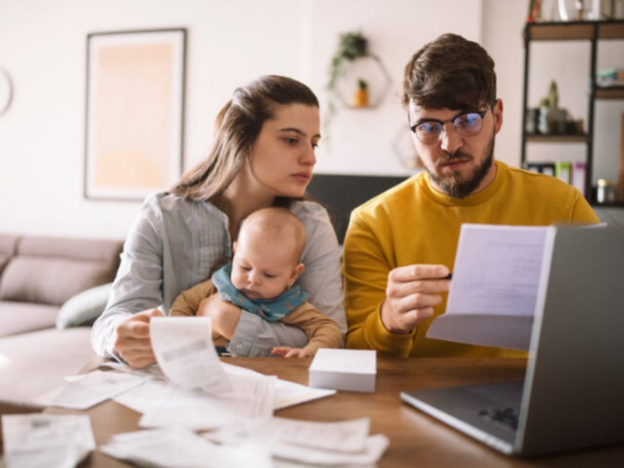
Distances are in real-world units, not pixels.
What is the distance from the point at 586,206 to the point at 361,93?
217 centimetres

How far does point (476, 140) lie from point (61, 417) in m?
1.17

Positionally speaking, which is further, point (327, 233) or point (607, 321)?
point (327, 233)

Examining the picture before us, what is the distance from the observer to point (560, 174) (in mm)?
3275

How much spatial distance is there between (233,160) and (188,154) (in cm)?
280

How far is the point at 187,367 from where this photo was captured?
887 mm

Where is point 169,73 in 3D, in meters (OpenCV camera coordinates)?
(-1.00, -1.13, 4.15)

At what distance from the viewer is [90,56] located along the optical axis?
4316 mm

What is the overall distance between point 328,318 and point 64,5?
13.0 ft

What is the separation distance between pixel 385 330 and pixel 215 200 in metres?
0.59

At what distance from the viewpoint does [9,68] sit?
4.56 metres

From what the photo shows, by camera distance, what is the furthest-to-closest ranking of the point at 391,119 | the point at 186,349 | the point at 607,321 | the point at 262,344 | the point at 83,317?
the point at 391,119
the point at 83,317
the point at 262,344
the point at 186,349
the point at 607,321

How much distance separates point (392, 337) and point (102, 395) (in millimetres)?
630

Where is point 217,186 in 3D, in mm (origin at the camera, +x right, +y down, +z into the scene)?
(-247, -124, 1542)

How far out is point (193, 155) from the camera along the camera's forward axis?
166 inches

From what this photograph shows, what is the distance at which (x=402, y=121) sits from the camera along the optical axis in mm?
3631

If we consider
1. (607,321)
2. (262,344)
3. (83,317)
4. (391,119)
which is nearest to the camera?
(607,321)

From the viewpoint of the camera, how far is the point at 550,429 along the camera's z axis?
2.31ft

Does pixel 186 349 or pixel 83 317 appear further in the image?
pixel 83 317

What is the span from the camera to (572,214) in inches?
62.0

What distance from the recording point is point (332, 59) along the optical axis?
365cm

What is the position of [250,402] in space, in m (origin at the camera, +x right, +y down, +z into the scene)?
(-0.09, 0.25, 0.88)

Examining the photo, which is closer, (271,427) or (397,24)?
(271,427)
